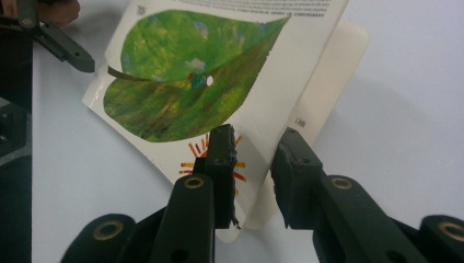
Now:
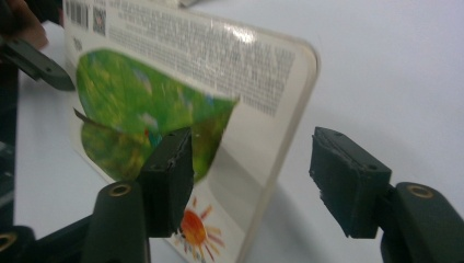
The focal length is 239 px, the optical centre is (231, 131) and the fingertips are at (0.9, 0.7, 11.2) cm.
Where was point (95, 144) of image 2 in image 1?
[123, 98]
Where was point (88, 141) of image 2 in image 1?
[113, 97]
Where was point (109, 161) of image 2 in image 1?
[135, 114]
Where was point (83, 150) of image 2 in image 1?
[102, 108]
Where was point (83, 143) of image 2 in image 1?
[106, 99]
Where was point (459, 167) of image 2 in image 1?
out of view
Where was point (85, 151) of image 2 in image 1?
[105, 108]
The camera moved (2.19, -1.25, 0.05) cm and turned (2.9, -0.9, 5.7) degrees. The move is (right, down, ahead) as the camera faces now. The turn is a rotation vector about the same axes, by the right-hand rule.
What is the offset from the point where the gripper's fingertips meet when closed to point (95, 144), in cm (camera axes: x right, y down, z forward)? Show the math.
In image 1: (123, 98)
Lens distortion: small
With the camera's turn undone = (123, 98) rotated by (-2.9, 0.9, -5.7) degrees = (126, 121)
Disparity in x = 126 - 95 = 31 px
Pixels from centre = 126 - 231 = -105 px
Depth = (focal length × move right - pixels from centre × move ahead) / disparity = (239 × 2.19 - (-105) × 0.05) / 31 = (523.41 - (-5.25)) / 31 = 528.66 / 31 = 17.1 cm
Right of the camera = (x - centre x) × depth / focal length = (95 - 231) × 17.1 / 239 = -9.7 cm
Down from the camera = (y - centre y) × depth / focal length = (144 - 131) × 17.1 / 239 = 0.9 cm
Offset = (right, down, depth) - fingertips = (-9.7, 0.9, 17.1) - (0.9, 0.7, 11.2) = (-10.6, 0.2, 5.9) cm
Would closing now pinch that exact spot? no
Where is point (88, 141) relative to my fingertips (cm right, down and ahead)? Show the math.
In image 1: (113, 97)
Lens distortion: small
With the camera's turn undone = (113, 97) rotated by (-2.9, 0.9, -5.7) degrees = (116, 121)
Disparity in x = 116 - 88 = 28 px
Pixels from centre = 116 - 231 = -115 px
Depth = (focal length × move right - pixels from centre × move ahead) / disparity = (239 × 2.19 - (-115) × 0.05) / 28 = (523.41 - (-5.75)) / 28 = 529.16 / 28 = 18.9 cm
Right of the camera ≈ -11.5 cm
Down from the camera ≈ 0.9 cm
Offset = (right, down, depth) - fingertips = (-11.5, 0.9, 18.9) - (0.9, 0.7, 11.2) = (-12.4, 0.2, 7.7) cm
Would closing now pinch that exact spot? no
